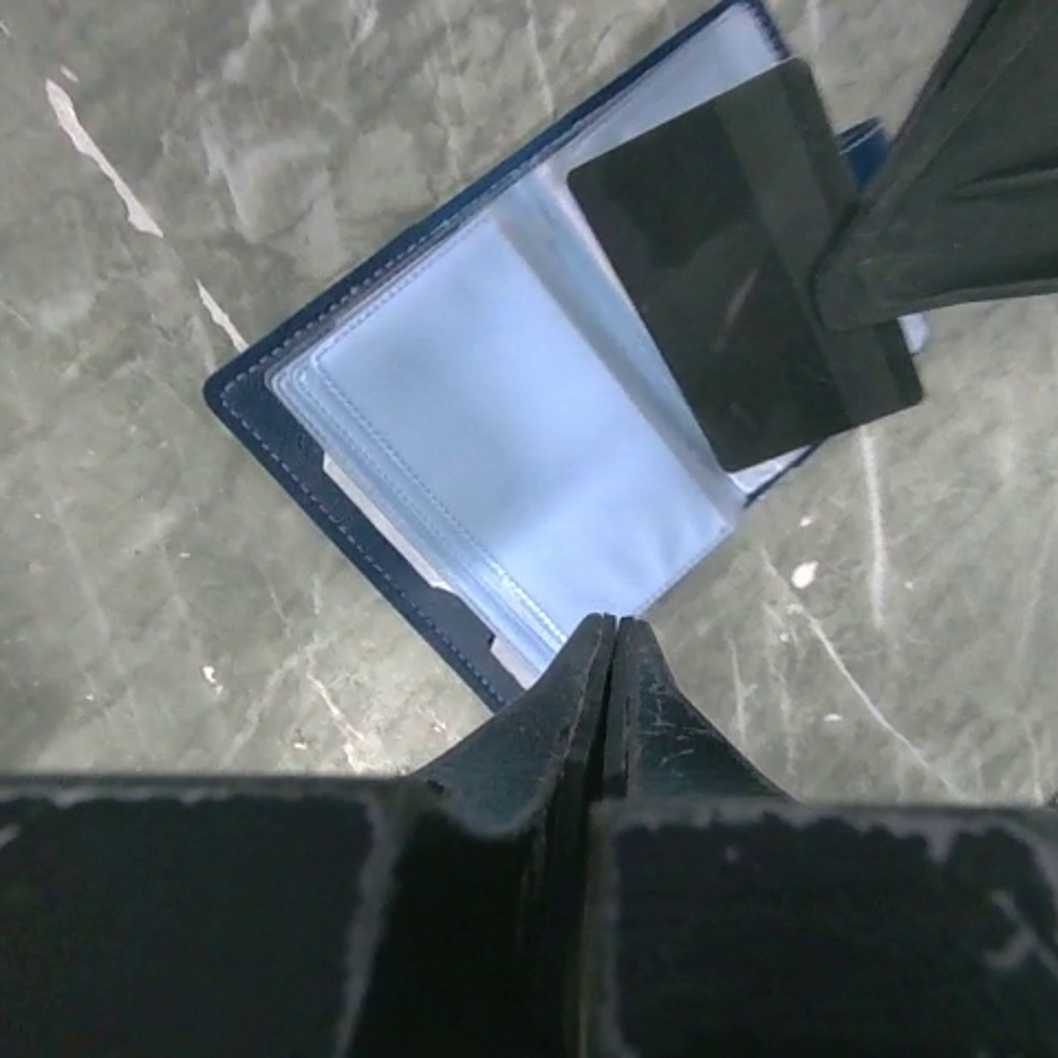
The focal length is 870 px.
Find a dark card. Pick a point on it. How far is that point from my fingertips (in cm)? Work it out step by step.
Where the fingertips would meet: pixel (661, 644), depth ≈ 14.9 cm
Dark card: pixel (717, 210), depth ≈ 17.9 cm
Ahead = object depth - fingertip depth = 17.9 - 14.9 = 3.0 cm
Right of the fingertips ≈ 1.2 cm
Down from the fingertips ≈ -8.6 cm
Total distance = √(ahead² + right² + down²) = √(3.0² + 1.2² + (-8.6)²) = 9.2 cm
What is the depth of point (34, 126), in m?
0.160
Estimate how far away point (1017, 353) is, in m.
0.262
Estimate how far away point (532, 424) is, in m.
0.197
